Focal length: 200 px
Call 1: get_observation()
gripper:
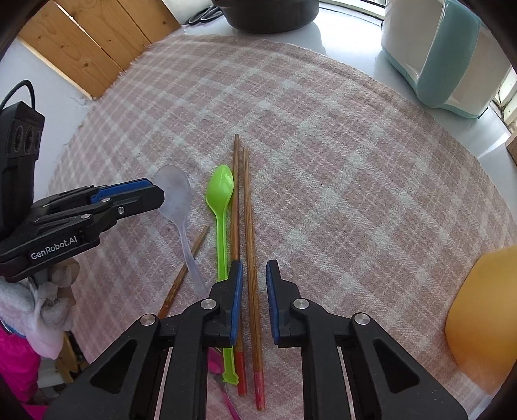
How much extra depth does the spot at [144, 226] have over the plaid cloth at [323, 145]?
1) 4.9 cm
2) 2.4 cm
2) 2.4 cm
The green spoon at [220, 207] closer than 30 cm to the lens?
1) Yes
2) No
1) Yes
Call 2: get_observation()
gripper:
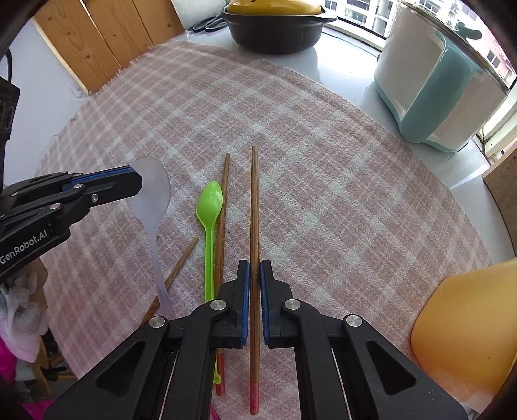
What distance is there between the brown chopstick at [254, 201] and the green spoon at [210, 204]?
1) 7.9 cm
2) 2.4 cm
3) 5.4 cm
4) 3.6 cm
4) 3.6 cm
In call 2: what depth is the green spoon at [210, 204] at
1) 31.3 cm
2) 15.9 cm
2) 15.9 cm
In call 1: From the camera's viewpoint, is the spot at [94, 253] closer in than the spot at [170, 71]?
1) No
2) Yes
2) Yes
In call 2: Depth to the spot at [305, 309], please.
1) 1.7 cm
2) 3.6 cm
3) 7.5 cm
3) 7.5 cm
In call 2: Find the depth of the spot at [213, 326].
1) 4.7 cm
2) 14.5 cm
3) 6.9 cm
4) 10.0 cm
3) 6.9 cm
